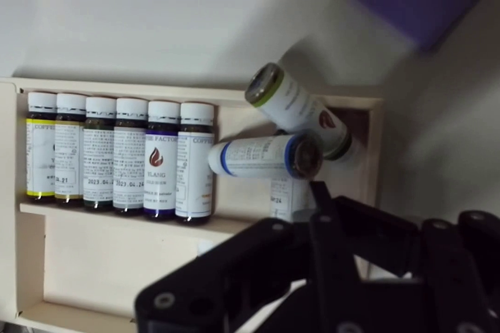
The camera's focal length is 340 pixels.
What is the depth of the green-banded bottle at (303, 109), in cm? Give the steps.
True span ≈ 2.2 cm
Edges: (285, 131), (314, 97)
Span in the image = √((314 - 285)² + (131 - 97)²) = 45 px
Depth = focal length · true span / span in the image = 340 · 2.2 / 45 = 16.6 cm
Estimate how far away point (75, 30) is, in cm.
25.3
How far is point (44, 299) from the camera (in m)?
0.27
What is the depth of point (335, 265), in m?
0.09
